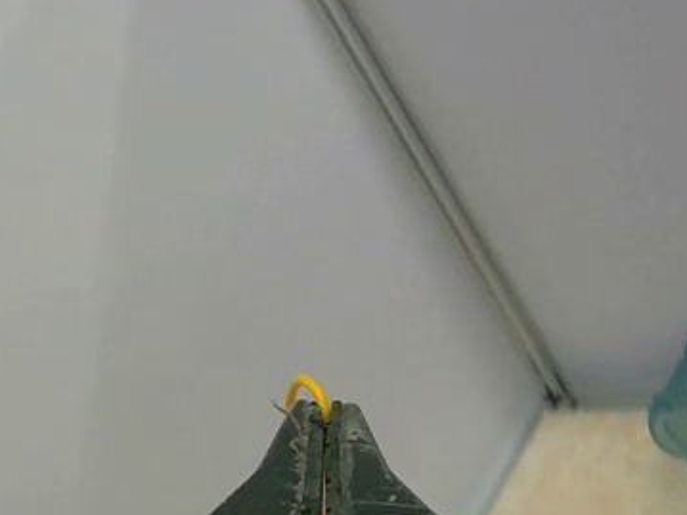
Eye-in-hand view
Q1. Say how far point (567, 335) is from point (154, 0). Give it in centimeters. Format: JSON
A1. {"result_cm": 66.4}

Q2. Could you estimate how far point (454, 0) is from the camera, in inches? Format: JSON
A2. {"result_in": 36.1}

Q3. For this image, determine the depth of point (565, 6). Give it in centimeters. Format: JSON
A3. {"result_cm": 84.9}

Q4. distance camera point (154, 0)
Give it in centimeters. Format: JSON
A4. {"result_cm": 83.3}

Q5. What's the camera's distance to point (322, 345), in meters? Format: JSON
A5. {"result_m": 0.903}

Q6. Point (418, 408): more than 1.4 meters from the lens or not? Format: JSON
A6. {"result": false}

